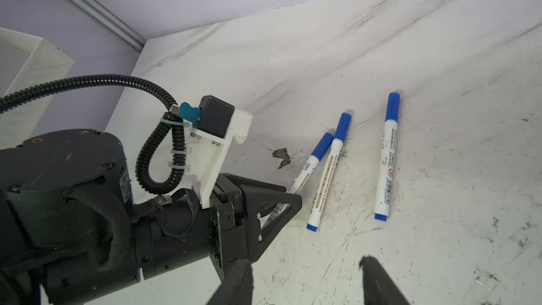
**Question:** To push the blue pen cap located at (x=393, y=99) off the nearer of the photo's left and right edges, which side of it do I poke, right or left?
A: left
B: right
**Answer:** A

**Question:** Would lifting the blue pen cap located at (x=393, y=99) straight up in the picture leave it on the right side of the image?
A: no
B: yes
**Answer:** B

